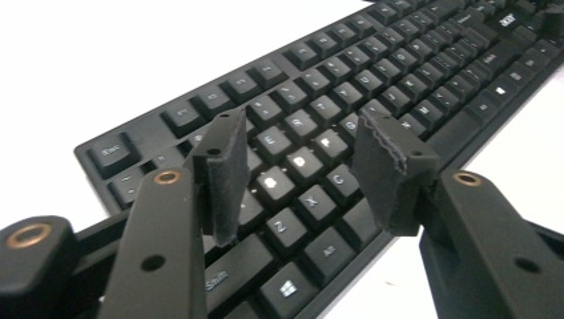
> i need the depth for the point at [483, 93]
18.8 centimetres
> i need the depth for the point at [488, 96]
18.7 centimetres
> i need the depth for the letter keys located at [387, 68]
18.4 centimetres
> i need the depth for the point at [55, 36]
19.0 centimetres
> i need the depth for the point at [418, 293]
13.8 centimetres
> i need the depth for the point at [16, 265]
5.2 centimetres
